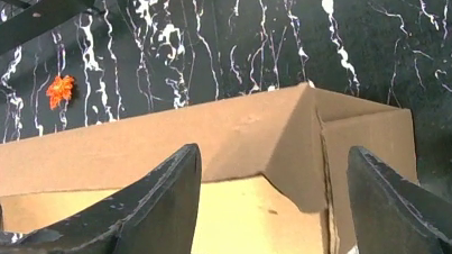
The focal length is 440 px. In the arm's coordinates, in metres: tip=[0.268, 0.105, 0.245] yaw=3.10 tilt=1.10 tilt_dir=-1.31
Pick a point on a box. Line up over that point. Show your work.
Box: at (275, 147)
Spot straight below the gripper: (337, 158)
Gap right in the image ≈ -0.011 m
Gap up in the image ≈ 0.005 m
Image right, in the arm's axes = (cos(yaw), sin(yaw)) = (cos(3.10), sin(3.10)) = (-0.999, 0.042)
Image up, in the arm's axes = (-sin(yaw), cos(yaw)) = (-0.042, -0.999)
Move = gap right × image right + gap up × image up = -0.011 × (-0.999, 0.042) + 0.005 × (-0.042, -0.999) = (0.011, -0.005) m
Target = tip + move = (0.268, 0.105) + (0.011, -0.005) = (0.279, 0.100) m
Distance to move = √(0.011² + (-0.005)²) = 0.012 m
Lined up before moving (within 0.02 m)? 0.012 < 0.02, so yes
